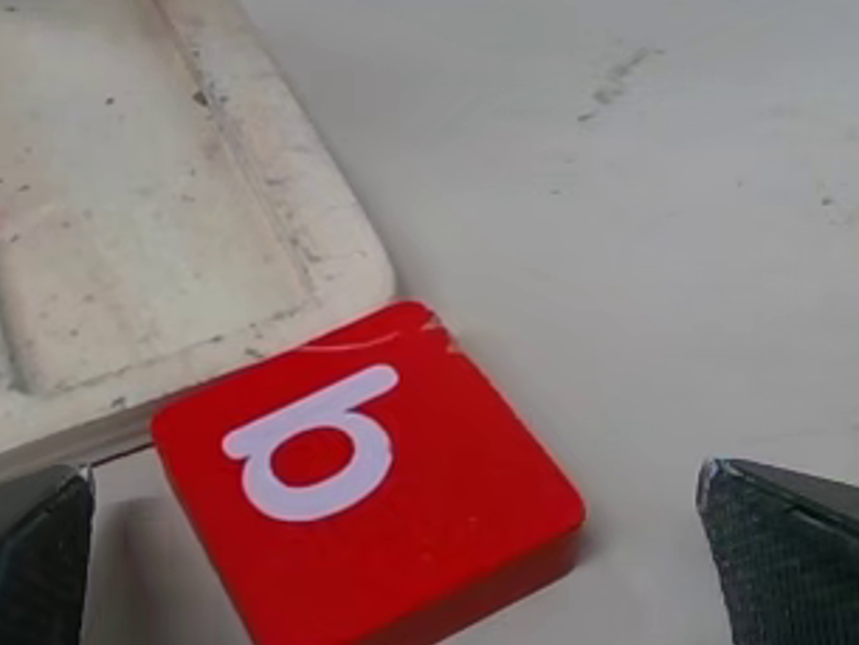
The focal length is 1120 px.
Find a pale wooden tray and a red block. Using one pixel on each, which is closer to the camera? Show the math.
Pale wooden tray: pixel (83, 209), depth ~ 13.4 cm
Red block: pixel (370, 497), depth ~ 9.9 cm
Depths: 9.9 < 13.4
Closer to the camera: red block
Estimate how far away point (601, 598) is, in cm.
9.8
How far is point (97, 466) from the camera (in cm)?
11.3
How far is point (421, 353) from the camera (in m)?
0.109
